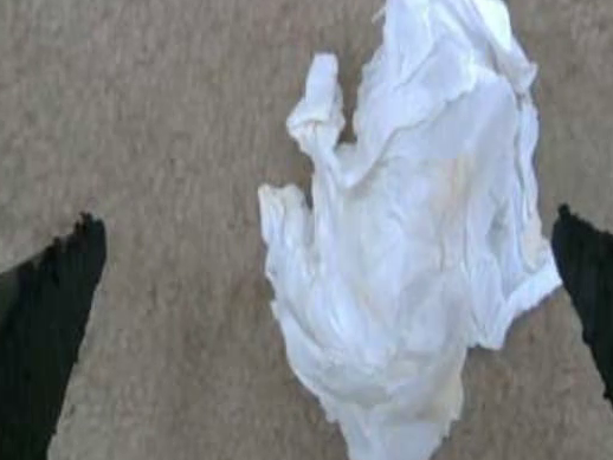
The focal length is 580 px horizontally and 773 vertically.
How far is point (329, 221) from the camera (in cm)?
16.4
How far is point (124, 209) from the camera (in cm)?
18.7
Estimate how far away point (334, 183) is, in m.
0.168
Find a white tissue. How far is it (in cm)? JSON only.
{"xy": [418, 257], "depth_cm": 15.2}
